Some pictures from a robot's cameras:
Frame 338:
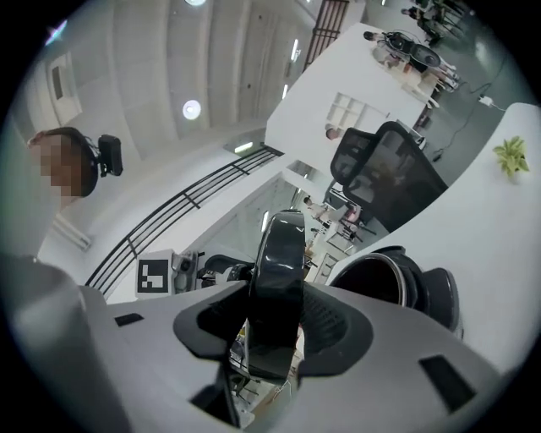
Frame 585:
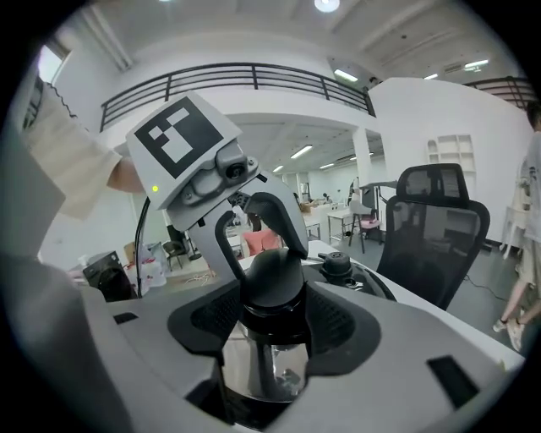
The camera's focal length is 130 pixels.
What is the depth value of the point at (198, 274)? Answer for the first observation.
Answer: 19 cm
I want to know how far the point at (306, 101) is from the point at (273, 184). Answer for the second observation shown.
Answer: 300 cm
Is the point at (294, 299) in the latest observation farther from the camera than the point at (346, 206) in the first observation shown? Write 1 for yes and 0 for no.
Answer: 0
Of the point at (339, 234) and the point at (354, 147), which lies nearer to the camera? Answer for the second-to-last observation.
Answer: the point at (354, 147)
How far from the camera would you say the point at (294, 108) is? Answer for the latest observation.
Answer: 197 cm
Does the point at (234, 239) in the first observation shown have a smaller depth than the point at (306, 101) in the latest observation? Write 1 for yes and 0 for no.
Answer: 0
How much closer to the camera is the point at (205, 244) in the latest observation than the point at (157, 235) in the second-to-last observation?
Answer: 215 cm
